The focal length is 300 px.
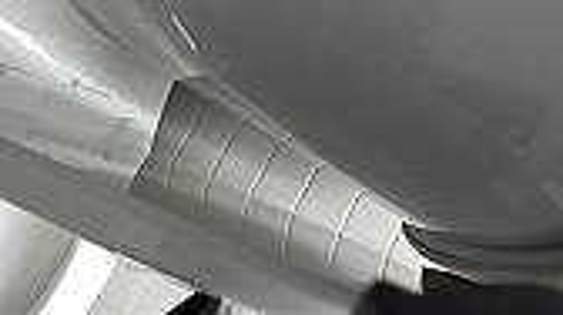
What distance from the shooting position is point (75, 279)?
0.41 meters

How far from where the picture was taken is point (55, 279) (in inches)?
15.79

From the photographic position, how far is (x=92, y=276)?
438mm
